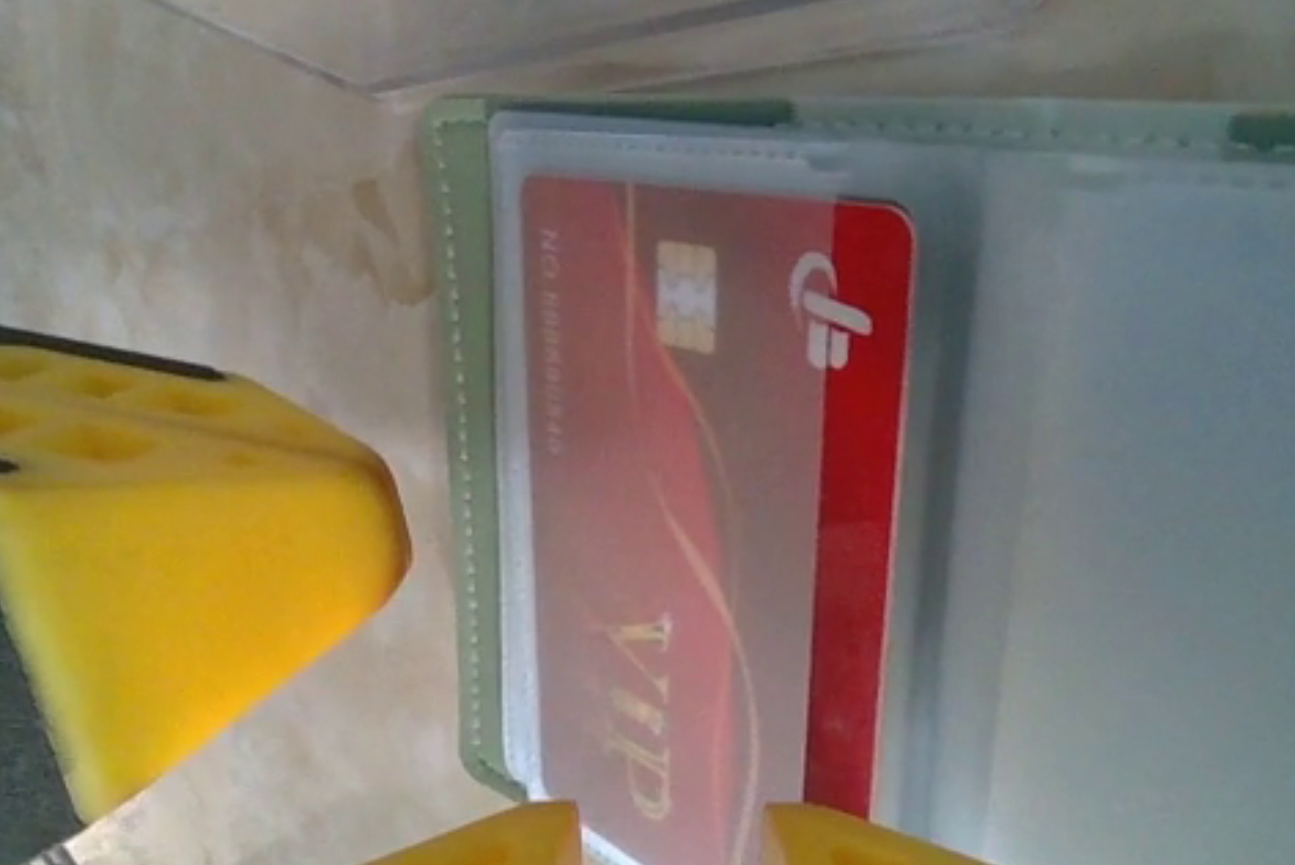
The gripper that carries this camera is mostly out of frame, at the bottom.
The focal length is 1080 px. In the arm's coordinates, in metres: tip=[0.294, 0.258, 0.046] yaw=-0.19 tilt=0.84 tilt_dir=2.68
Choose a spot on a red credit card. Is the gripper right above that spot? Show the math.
Red credit card: pixel (717, 333)
Where the gripper would land: (839, 761)
Gap right in the image ≈ -0.016 m
Gap up in the image ≈ 0.041 m
Image right, in the arm's axes = (cos(yaw), sin(yaw)) = (cos(-0.19), sin(-0.19)) = (0.982, -0.189)
Image up, in the arm's axes = (-sin(yaw), cos(yaw)) = (0.189, 0.982)
Move = gap right * image right + gap up * image up = -0.016 * (0.982, -0.189) + 0.041 * (0.189, 0.982) = (-0.008, 0.043) m
Goal = tip + move = (0.294, 0.258) + (-0.008, 0.043) = (0.286, 0.301) m
Distance to move = sqrt((-0.008)^2 + 0.043^2) = 0.044 m
Lined up (within 0.02 m)? 0.044 >= 0.02, so no
